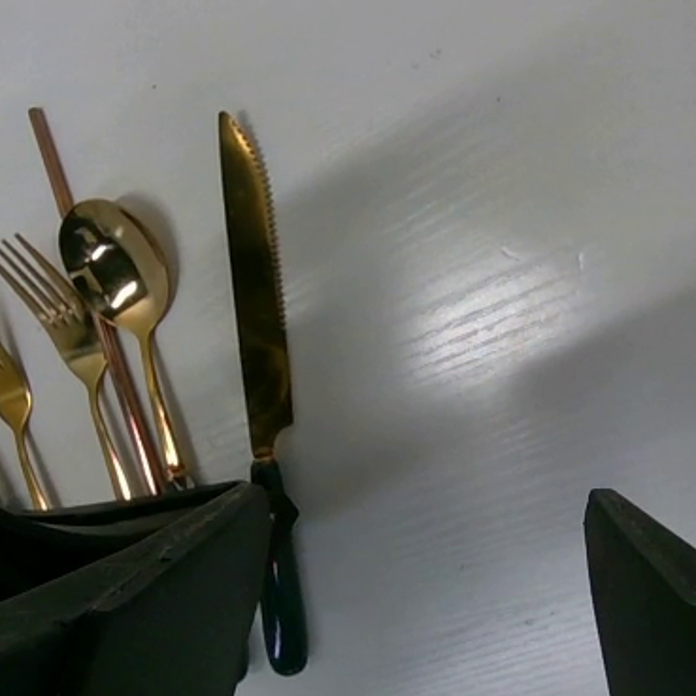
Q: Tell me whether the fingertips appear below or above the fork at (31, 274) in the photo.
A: below
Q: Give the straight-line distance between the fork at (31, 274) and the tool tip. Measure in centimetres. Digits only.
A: 21.4
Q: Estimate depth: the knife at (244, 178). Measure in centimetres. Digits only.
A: 24.3
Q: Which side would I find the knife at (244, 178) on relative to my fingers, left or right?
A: left
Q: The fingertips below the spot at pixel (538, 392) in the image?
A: yes
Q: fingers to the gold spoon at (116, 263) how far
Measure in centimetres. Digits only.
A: 16.4
